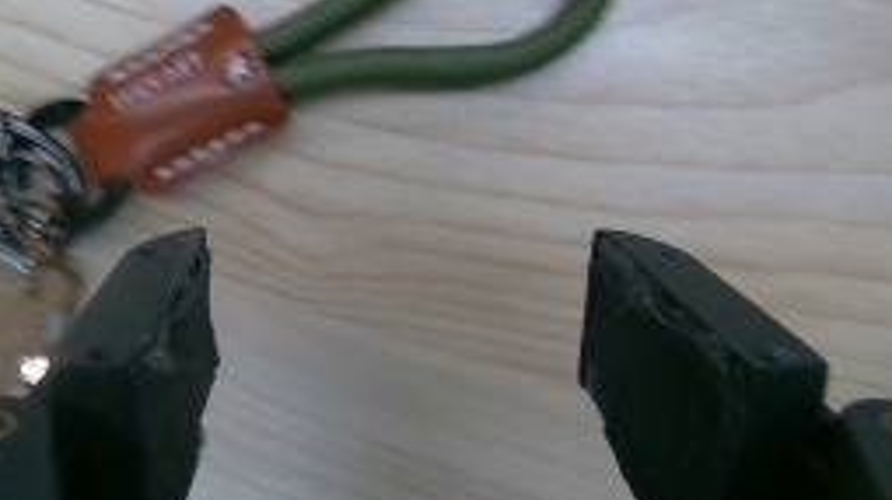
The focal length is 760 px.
> How wide is the brown tag seen at 183,103, so I know how far to open the claw? No need to be exact. Write numbers in words.
two centimetres
> Roughly how long would you say the brown tag seen at 183,103 is? No need to be exact. Write numbers in words.
four centimetres
